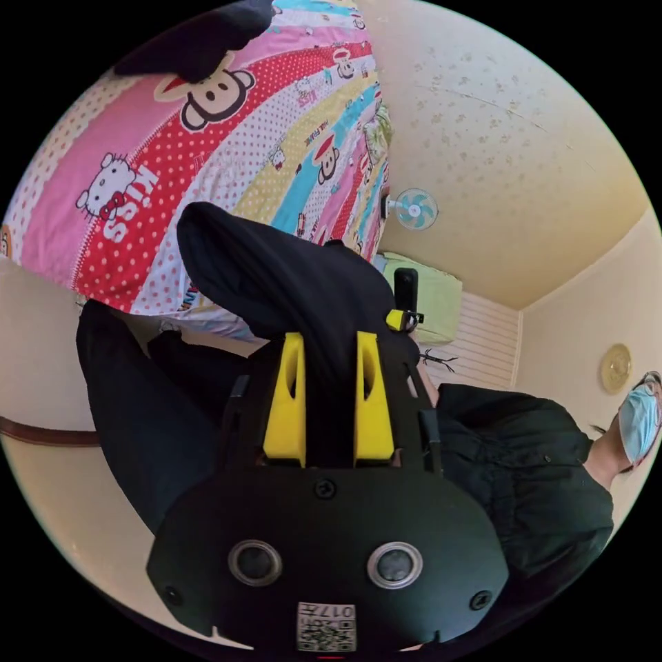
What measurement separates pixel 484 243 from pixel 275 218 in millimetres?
2166

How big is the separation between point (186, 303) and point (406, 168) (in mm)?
1763

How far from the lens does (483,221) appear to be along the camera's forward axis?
4.183ft

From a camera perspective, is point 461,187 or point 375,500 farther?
point 461,187

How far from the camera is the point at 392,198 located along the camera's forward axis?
4.822ft

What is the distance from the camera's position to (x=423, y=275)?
2297 millimetres

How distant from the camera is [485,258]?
1706 millimetres

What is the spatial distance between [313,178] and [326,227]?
0.657 ft

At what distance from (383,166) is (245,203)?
4.439 feet

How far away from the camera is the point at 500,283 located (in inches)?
77.27

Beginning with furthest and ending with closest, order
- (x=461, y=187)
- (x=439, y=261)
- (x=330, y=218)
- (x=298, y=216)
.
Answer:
(x=439, y=261)
(x=461, y=187)
(x=330, y=218)
(x=298, y=216)

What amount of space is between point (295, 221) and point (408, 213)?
129.1 cm

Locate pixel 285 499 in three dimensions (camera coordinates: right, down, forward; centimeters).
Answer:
(-1.4, 4.6, 4.3)

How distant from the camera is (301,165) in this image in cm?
39.9

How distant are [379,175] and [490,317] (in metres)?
2.596

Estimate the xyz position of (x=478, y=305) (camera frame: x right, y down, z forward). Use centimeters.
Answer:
(219.0, -48.2, 245.8)

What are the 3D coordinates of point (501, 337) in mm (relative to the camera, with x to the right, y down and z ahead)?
(2560, -1, 2316)

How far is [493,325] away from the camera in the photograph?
236.8 centimetres

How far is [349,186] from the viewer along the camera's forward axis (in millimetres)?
705

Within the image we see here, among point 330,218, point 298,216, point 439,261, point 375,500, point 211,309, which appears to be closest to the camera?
point 375,500

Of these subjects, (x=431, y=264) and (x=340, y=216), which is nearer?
(x=340, y=216)

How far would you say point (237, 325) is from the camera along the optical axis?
1.265 ft

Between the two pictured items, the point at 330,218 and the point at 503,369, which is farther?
the point at 503,369
